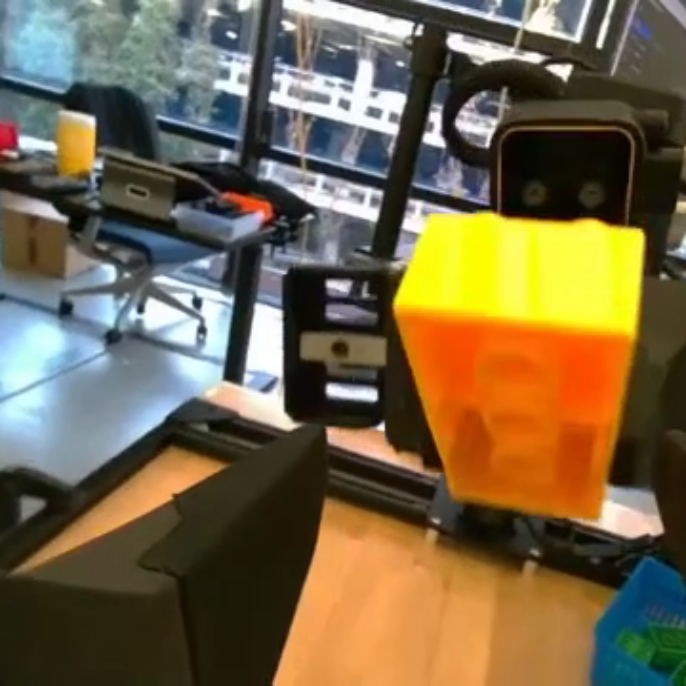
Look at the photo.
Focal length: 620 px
Operator question: how far should I jog the arm left/right and up/down to center on the yellow block seen at column 517, row 303?
A. right: 0 cm / up: 3 cm
B. right: 0 cm / down: 3 cm
A.
What's the camera's distance to the yellow block seen at column 517, row 303?
A. 3 cm
B. 5 cm
C. 2 cm
D. 9 cm
D.
